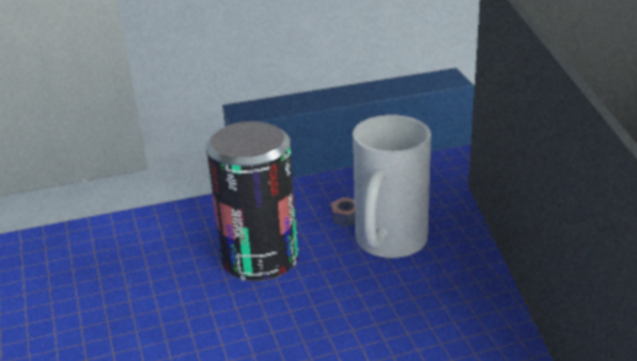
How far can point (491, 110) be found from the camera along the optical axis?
767 millimetres

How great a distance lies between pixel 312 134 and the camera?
2207mm

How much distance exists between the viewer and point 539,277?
67.6 cm

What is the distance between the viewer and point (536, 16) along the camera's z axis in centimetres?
78.0

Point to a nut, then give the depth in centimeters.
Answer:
(344, 212), 82.0 centimeters

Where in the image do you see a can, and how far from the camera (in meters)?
(253, 200), 0.712 meters

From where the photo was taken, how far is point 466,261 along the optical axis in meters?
0.770

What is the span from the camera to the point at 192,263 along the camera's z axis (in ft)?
2.585

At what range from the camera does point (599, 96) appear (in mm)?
830

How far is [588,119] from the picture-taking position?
549 mm

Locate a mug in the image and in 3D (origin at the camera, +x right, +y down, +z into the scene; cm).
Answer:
(392, 184), at (6.2, 0.4, 74.1)
